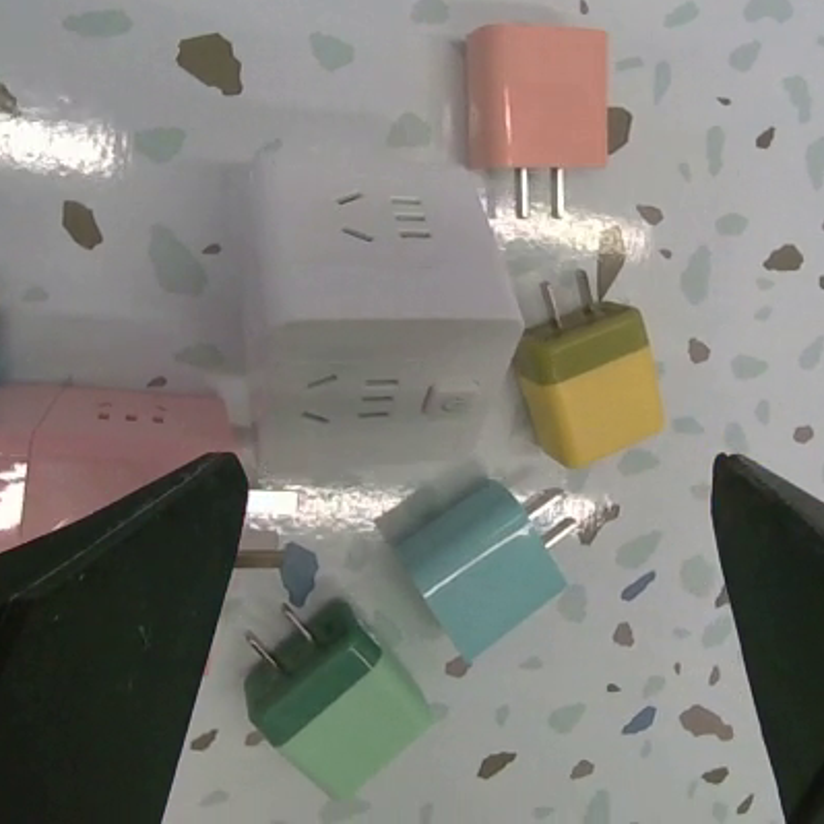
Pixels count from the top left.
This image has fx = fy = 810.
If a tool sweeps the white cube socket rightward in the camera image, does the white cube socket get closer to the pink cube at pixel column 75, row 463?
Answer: no
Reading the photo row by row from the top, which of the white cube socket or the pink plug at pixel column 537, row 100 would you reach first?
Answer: the pink plug
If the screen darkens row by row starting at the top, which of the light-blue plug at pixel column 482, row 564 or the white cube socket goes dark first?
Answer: the white cube socket
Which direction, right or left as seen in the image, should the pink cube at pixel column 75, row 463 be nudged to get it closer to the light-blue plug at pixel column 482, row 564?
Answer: right
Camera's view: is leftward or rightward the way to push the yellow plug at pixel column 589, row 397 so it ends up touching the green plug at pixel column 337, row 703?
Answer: leftward
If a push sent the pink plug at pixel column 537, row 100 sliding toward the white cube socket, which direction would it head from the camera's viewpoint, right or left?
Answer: left
